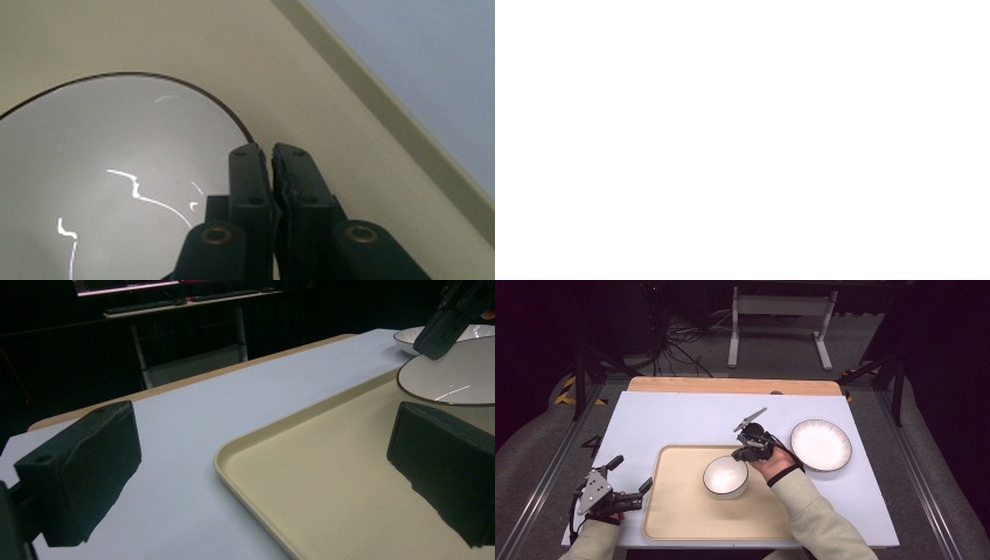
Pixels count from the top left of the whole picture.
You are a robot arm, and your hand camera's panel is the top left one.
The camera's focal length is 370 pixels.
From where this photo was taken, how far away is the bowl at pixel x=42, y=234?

About 14.0 centimetres.

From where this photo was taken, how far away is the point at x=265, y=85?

About 18.5 centimetres.

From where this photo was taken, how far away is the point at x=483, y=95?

About 17.2 centimetres.

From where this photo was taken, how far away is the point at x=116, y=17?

About 20.8 centimetres.

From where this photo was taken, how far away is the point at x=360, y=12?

About 19.2 centimetres.

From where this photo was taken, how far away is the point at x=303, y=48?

About 18.8 centimetres.

